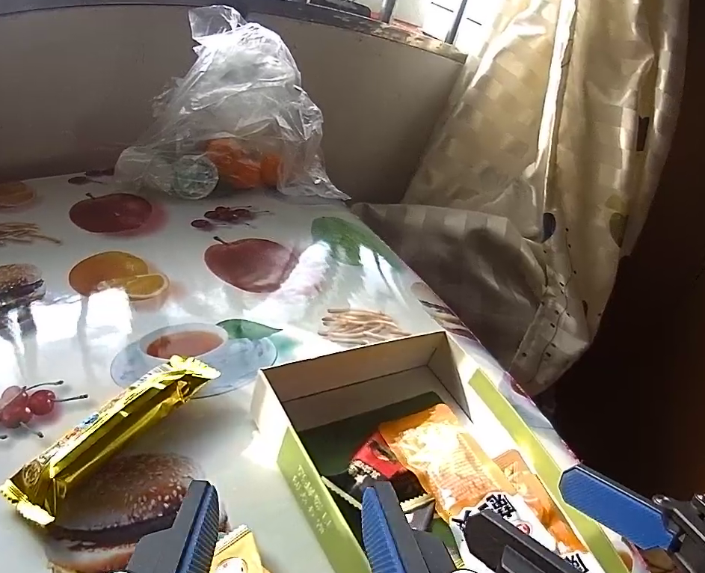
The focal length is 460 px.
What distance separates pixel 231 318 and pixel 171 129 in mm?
225

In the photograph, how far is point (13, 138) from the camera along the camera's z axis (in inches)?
16.24

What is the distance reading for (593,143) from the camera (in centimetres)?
60.0

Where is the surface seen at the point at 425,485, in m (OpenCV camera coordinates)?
(0.043, 0.108, 0.236)

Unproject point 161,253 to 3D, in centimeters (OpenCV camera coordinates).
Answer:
(-16.0, -3.3, 36.7)

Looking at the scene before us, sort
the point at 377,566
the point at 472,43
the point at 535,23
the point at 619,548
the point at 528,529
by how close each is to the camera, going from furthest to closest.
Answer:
the point at 472,43 → the point at 535,23 → the point at 619,548 → the point at 528,529 → the point at 377,566

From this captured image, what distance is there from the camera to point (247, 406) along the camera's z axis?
0.264 m

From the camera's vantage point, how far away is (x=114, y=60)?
0.443 meters

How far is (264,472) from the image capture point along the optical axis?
23.1 centimetres

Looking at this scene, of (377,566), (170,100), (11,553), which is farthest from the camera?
(170,100)

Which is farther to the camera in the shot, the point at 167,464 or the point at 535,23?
the point at 535,23

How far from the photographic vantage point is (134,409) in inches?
8.33

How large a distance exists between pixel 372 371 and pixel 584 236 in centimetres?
48.1

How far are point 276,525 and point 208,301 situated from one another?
18.2 cm

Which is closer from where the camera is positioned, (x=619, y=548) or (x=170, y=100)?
(x=619, y=548)

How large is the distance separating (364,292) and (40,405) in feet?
0.885

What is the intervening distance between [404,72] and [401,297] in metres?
0.442

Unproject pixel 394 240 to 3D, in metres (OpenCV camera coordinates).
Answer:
(0.064, -0.070, 0.694)

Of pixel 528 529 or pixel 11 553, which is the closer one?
pixel 11 553

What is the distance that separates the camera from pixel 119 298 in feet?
1.010

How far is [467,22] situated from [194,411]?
0.753m

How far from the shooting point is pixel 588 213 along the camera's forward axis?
0.619 meters

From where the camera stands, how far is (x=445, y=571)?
0.077 meters
